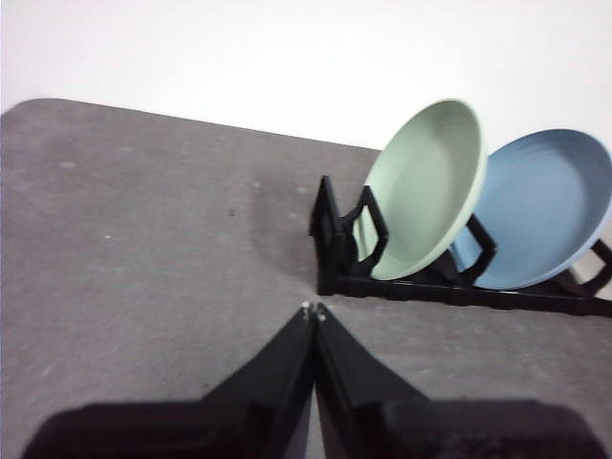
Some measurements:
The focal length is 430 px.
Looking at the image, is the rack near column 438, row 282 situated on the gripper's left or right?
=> right
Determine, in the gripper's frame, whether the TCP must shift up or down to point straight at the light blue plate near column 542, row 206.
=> down
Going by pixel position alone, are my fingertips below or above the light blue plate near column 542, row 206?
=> below
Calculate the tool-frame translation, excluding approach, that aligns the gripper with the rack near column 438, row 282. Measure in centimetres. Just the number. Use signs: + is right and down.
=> (13.7, 14.8)
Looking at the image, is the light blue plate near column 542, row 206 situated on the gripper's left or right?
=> right
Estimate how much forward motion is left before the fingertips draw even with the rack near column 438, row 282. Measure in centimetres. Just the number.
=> 31.0
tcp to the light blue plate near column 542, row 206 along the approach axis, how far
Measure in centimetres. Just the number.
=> 34.9
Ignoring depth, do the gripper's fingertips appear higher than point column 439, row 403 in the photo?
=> yes
